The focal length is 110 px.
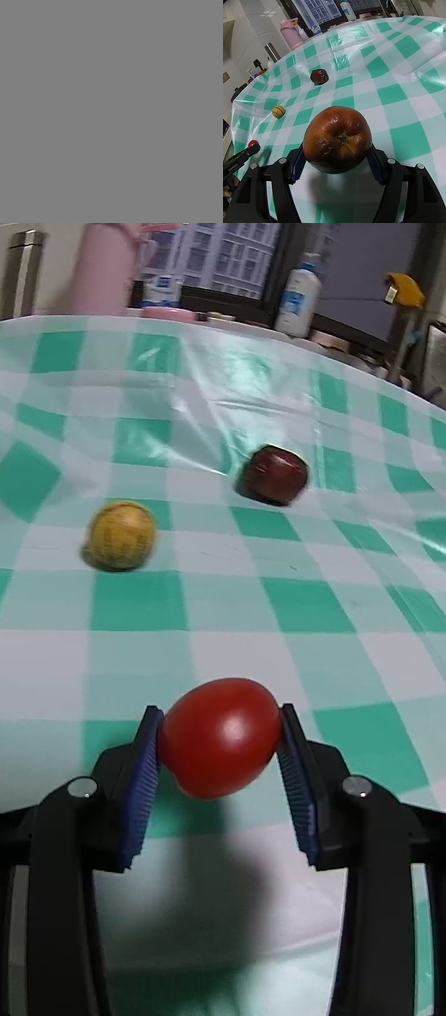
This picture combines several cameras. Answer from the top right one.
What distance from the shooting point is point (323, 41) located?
0.38 metres

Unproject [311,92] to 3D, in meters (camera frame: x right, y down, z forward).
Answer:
(-0.086, -0.070, 0.374)

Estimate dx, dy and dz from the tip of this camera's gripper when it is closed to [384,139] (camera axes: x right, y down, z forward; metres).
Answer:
(0.072, 0.003, 0.013)

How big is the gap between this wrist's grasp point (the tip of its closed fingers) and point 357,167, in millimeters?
48

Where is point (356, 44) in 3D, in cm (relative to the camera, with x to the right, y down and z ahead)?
(8.1, -26.1, 34.3)

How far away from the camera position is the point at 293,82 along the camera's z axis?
0.46 meters

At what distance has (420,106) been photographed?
0.14 meters

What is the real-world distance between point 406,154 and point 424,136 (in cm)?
4.3

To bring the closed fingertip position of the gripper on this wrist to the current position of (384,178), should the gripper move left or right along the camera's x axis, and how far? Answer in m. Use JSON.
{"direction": "right", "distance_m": 0.030}

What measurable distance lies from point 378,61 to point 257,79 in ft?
1.88

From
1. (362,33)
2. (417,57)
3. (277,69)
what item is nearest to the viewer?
(417,57)

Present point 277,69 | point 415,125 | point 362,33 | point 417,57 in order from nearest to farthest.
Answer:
point 415,125
point 417,57
point 362,33
point 277,69

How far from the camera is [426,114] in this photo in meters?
0.13

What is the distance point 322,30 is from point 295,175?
1.17 meters

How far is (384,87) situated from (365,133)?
185 mm

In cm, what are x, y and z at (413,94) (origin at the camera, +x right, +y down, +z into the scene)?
(16.0, -3.5, 16.8)

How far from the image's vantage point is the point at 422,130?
0.385 ft

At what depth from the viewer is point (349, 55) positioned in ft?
1.17

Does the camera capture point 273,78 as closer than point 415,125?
No

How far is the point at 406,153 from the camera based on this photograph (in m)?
0.11

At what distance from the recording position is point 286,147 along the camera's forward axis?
0.22m

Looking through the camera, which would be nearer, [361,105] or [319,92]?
[361,105]

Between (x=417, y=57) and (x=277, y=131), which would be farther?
(x=277, y=131)

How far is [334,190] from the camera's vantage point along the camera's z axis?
0.387ft

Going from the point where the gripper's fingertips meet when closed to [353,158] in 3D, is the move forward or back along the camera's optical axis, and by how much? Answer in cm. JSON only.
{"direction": "back", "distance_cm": 5.8}

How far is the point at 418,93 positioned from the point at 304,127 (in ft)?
0.88

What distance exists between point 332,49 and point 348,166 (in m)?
0.42
